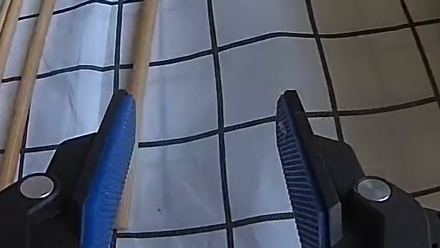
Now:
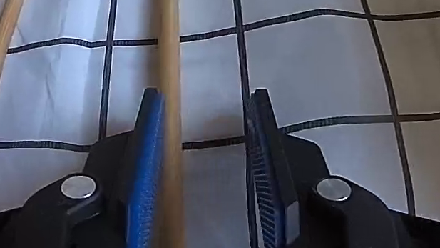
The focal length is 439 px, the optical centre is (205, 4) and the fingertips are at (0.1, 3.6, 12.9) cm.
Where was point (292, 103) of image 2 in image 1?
[253, 105]
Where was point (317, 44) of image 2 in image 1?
[273, 60]
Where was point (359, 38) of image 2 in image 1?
[307, 53]
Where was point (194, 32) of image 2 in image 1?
[177, 55]
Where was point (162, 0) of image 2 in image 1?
[142, 32]
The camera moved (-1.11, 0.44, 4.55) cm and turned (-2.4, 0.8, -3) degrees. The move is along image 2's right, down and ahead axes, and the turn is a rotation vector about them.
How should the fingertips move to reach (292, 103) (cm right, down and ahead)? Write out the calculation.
In image 1: (253, 105)
Lens distortion: small
Corrected for the turn = (253, 105) rotated by (2.4, -0.8, 3) degrees = (242, 88)
Shift in x = 242 - 292 = -50 px
Pixels from centre = 242 - 205 = 37 px
Depth = (focal length * move right - pixels from centre * move ahead) / shift = (439 * (-1.11) - 37 * 4.55) / (-50) = (-487.29 - 168.35) / (-50) = -655.64 / (-50) = 13.1 cm
Right of the camera ≈ 2.7 cm
Down from the camera ≈ 3.1 cm
From the fingertips = (right, down, depth) - fingertips = (2.7, 3.1, 13.1) - (0.1, 3.6, 12.9) = (2.6, -0.5, 0.2) cm
Would closing now pinch that exact spot? maybe
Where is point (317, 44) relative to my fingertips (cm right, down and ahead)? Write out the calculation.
In image 1: (273, 60)
Lens distortion: small
Corrected for the turn = (273, 60) rotated by (2.4, -0.8, 3) degrees = (264, 45)
Shift in x = 264 - 317 = -53 px
Pixels from centre = 264 - 205 = 59 px
Depth = (focal length * move right - pixels from centre * move ahead) / shift = (439 * (-1.11) - 59 * 4.55) / (-53) = (-487.29 - 268.45) / (-53) = -755.74 / (-53) = 14.3 cm
Right of the camera = (x - centre x) * depth / focal length = (317 - 205) * 14.3 / 439 = 3.6 cm
Down from the camera = (y - centre y) * depth / focal length = (44 - 4) * 14.3 / 439 = 1.3 cm
From the fingertips = (right, down, depth) - fingertips = (3.6, 1.3, 14.3) - (0.1, 3.6, 12.9) = (3.5, -2.3, 1.4) cm
Would closing now pinch that exact spot? no
